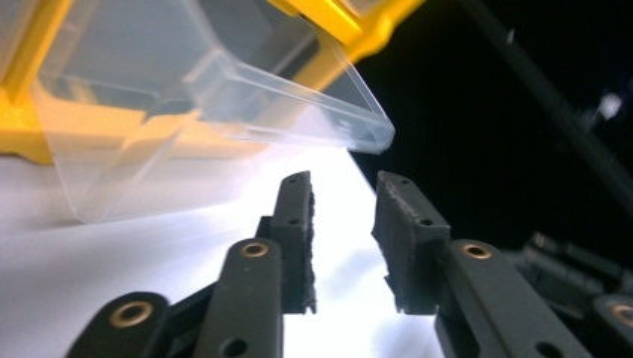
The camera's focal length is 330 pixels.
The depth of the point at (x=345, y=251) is 266 millimetres.
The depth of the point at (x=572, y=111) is 859 millimetres.
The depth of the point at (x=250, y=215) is 208 millimetres.
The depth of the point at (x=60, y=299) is 114 millimetres.
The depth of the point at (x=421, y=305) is 83 millimetres.
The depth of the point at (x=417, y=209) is 85 millimetres.
